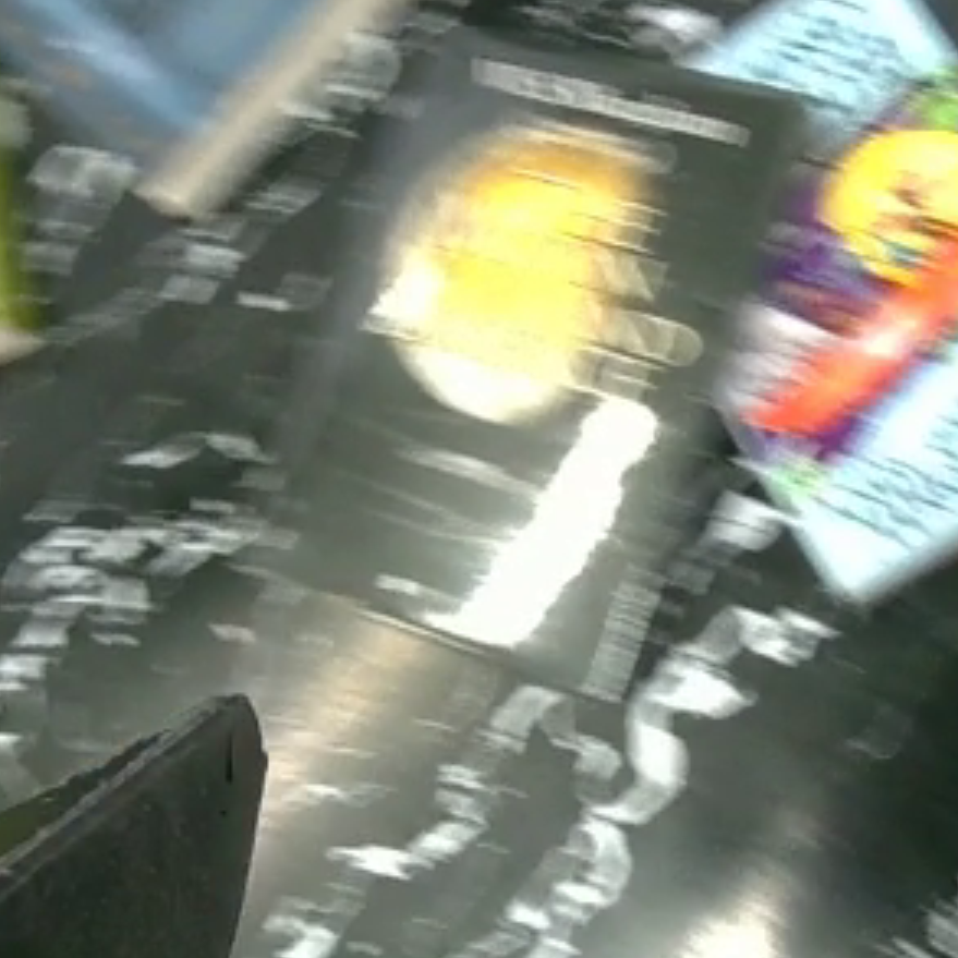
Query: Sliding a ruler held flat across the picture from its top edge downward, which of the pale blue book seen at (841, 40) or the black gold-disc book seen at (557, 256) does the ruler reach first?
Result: the pale blue book
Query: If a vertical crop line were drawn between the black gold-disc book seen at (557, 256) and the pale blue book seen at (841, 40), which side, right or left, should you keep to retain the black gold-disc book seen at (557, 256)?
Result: left
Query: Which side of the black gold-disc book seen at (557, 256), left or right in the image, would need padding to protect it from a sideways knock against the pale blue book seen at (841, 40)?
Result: right
